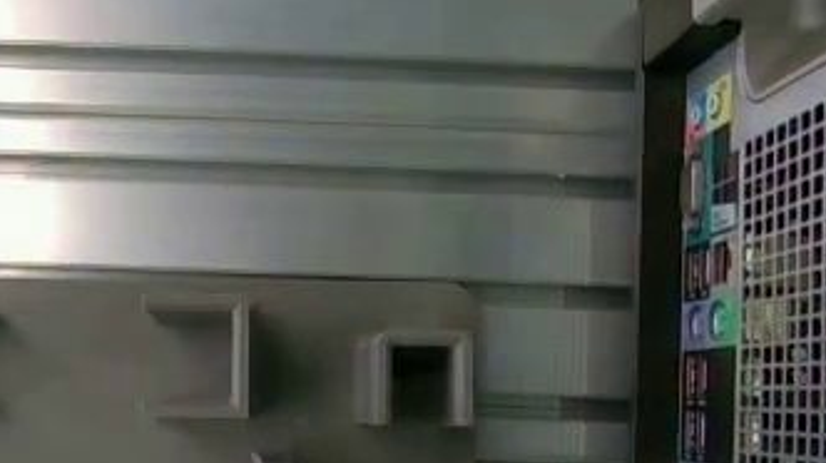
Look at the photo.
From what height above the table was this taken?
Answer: The camera is at 0.346 m.
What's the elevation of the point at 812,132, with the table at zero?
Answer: Its height is 0.094 m.
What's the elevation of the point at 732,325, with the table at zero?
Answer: It's 0.050 m up.
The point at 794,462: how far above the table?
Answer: It's 0.086 m up.
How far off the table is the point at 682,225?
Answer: It's 0.016 m up.
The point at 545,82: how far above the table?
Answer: Its height is 0.000 m.
